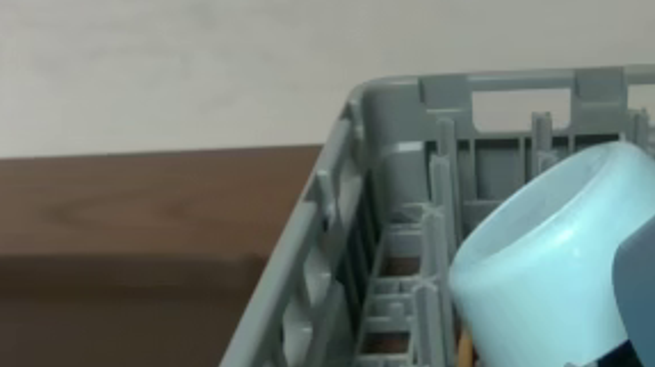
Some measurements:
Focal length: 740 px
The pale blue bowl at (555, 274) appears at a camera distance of 9.9 inches.
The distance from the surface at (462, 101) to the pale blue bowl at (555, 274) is 8.7 inches.
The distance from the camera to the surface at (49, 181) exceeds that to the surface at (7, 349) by 8.6 inches.
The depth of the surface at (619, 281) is 7.4 inches.
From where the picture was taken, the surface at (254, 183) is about 23.6 inches away.
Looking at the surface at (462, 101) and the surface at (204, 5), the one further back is the surface at (204, 5).
